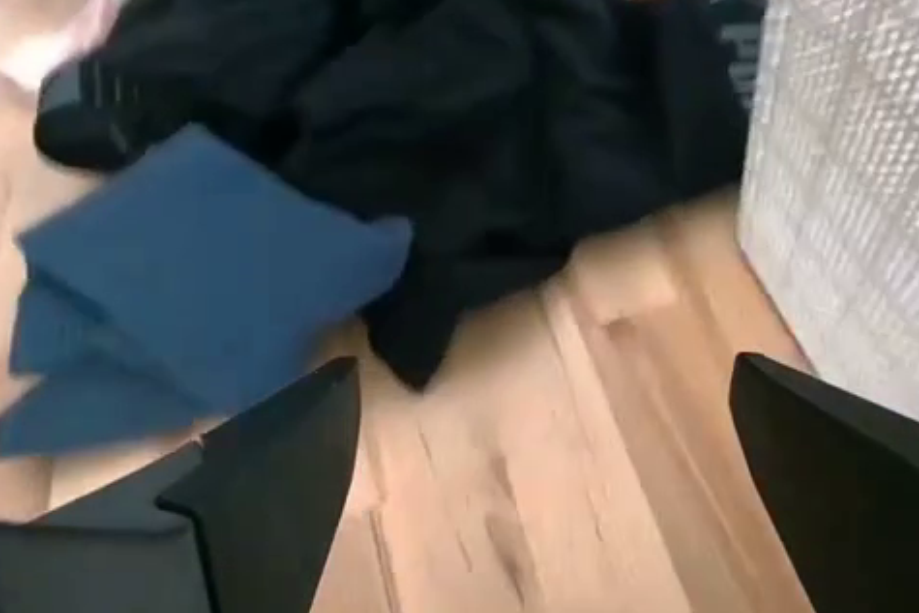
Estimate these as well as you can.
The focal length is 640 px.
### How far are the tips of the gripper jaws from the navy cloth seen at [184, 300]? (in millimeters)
approx. 175 millimeters

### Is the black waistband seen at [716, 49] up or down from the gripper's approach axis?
up

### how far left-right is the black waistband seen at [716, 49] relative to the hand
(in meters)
0.081 meters right

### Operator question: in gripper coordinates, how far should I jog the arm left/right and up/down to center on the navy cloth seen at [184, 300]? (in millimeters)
127 millimeters left and 34 millimeters down

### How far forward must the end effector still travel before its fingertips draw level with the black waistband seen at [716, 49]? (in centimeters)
approx. 19.4 centimeters

